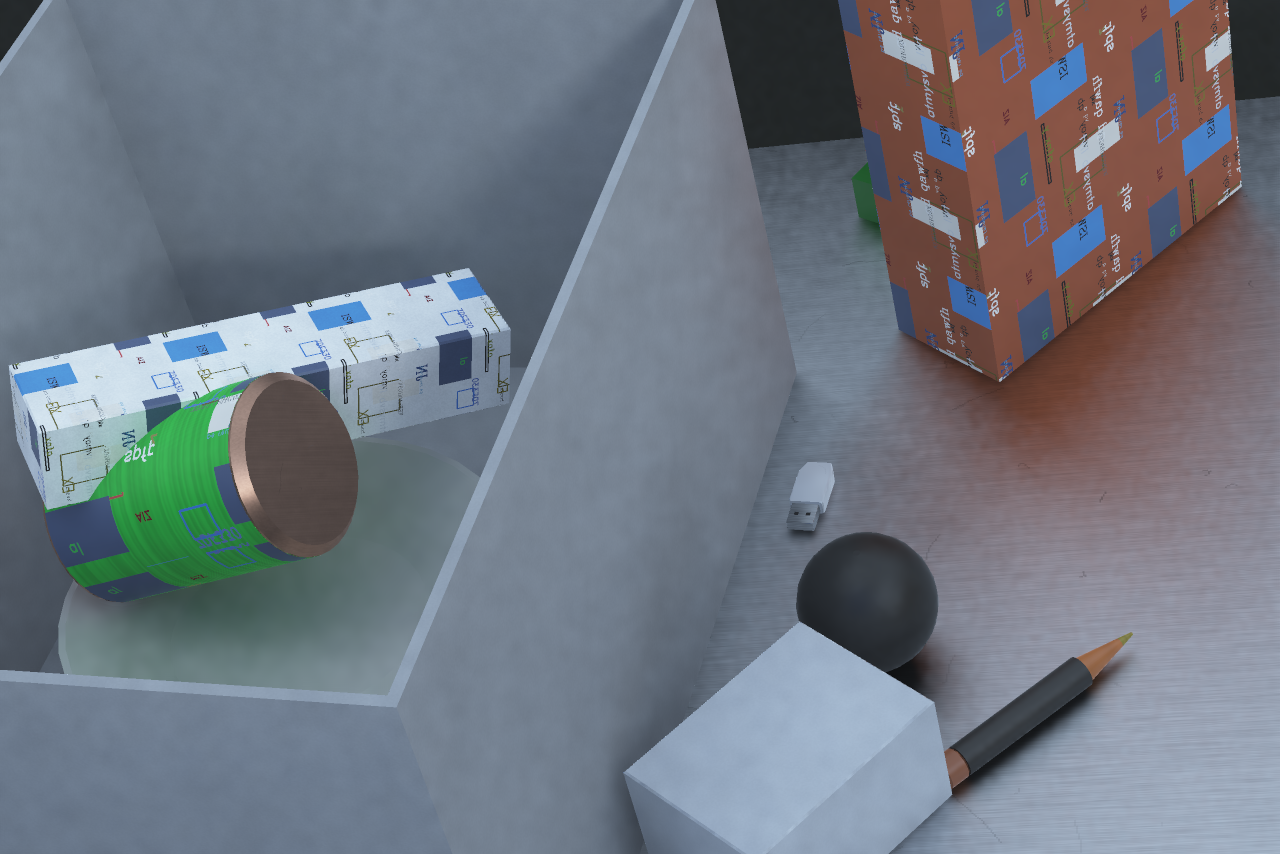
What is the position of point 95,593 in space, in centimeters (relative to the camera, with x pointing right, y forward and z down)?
(-22.0, 113.9, 6.7)

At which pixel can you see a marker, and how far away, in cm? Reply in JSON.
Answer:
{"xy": [1027, 711], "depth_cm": 108.9}

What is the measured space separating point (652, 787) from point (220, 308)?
413mm

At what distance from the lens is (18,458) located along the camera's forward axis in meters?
1.211

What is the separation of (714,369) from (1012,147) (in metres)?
0.159

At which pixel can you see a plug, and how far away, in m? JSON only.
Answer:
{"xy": [810, 495], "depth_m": 1.210}

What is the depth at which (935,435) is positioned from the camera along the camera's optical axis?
4.047 feet

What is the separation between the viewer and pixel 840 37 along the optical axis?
177.2 centimetres

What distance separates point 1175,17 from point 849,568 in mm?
304

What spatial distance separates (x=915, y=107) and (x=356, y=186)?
0.856 ft

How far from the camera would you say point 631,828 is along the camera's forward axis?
1.081m

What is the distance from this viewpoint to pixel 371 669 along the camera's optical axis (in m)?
1.122

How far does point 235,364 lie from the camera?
1124 mm

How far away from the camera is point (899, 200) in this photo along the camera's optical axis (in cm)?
122.5

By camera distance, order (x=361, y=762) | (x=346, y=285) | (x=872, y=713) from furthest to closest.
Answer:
(x=346, y=285) > (x=872, y=713) > (x=361, y=762)

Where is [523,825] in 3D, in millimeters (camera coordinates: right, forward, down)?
(-40, 971, 137)

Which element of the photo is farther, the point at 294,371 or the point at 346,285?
the point at 346,285

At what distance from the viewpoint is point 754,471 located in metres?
1.224

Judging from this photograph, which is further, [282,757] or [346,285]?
[346,285]
